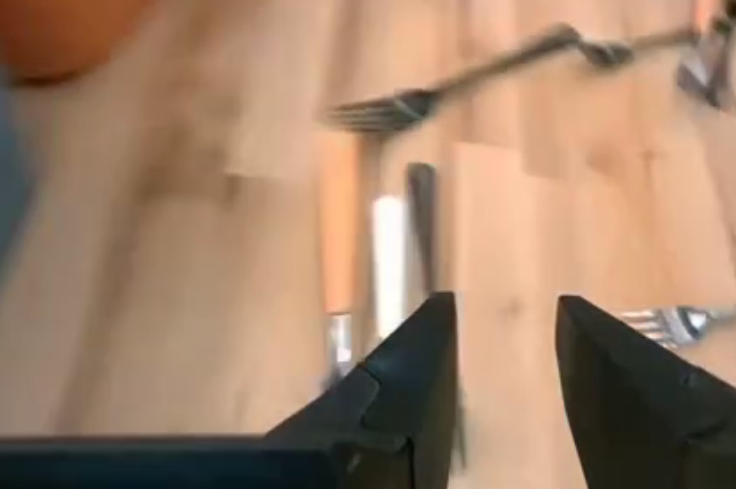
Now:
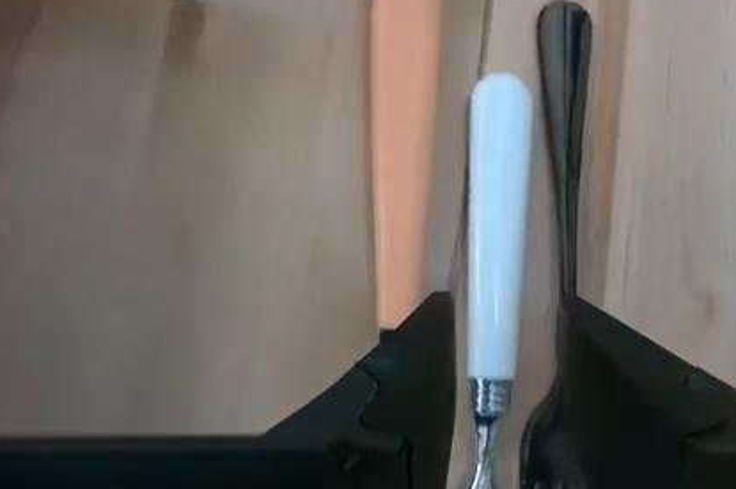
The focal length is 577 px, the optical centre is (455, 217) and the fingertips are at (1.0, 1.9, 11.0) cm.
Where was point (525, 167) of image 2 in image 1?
[403, 239]
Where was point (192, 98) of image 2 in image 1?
[234, 220]
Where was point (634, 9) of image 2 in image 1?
[458, 167]
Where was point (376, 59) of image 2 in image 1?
[323, 195]
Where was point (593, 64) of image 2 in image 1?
[437, 192]
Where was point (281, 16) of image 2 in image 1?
[276, 181]
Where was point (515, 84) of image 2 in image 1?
[394, 200]
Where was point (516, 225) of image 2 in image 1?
[401, 267]
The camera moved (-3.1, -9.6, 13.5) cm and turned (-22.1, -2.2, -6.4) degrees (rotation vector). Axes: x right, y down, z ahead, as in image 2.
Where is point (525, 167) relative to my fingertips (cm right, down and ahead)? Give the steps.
In image 1: (403, 239)
Lens distortion: small
With the camera's turn undone = (403, 239) rotated by (22.1, 2.2, 6.4) degrees = (434, 3)
Shift in y = 3 - 167 = -164 px
Pixels from centre = 3 - 217 = -214 px
Depth = (focal length * move down - pixels from centre * move ahead) / shift = (577 * (-9.6) - (-214) * 13.5) / (-164) = (-5539.2 - (-2889)) / (-164) = -2650.2 / (-164) = 16.2 cm
Right of the camera = (x - centre x) * depth / focal length = (525 - 455) * 16.2 / 577 = 2.0 cm
Down from the camera = (y - centre y) * depth / focal length = (167 - 217) * 16.2 / 577 = -1.4 cm
Offset = (right, down, depth) - fingertips = (2.0, -1.4, 16.2) - (1.0, 1.9, 11.0) = (1.0, -3.3, 5.2) cm
Between the fingers? no
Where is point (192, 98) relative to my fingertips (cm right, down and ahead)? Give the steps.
In image 1: (234, 220)
Lens distortion: small
With the camera's turn undone = (234, 220) rotated by (22.1, 2.2, 6.4) degrees = (256, -38)
Shift in y = -38 - 98 = -136 px
Pixels from centre = -38 - 217 = -255 px
Depth = (focal length * move down - pixels from centre * move ahead) / shift = (577 * (-9.6) - (-255) * 13.5) / (-136) = (-5539.2 - (-3442.5)) / (-136) = -2096.7 / (-136) = 15.4 cm
Right of the camera = (x - centre x) * depth / focal length = (192 - 455) * 15.4 / 577 = -7.0 cm
Down from the camera = (y - centre y) * depth / focal length = (98 - 217) * 15.4 / 577 = -3.2 cm
Offset = (right, down, depth) - fingertips = (-7.0, -3.2, 15.4) - (1.0, 1.9, 11.0) = (-8.0, -5.1, 4.4) cm
Between the fingers? no
